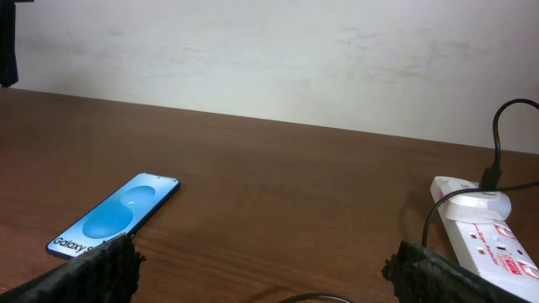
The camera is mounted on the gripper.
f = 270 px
Picture this frame reflected across its horizontal center line. On which side of the phone, right or left, does the white elongated power strip land?
right
Seen from the wrist camera, if the arm fetches the phone and brings it back to the gripper's starting point, is the trip out a move to the left?
yes
If only the left half of the picture were blacked out, would the white elongated power strip be mostly blacked out too?
no
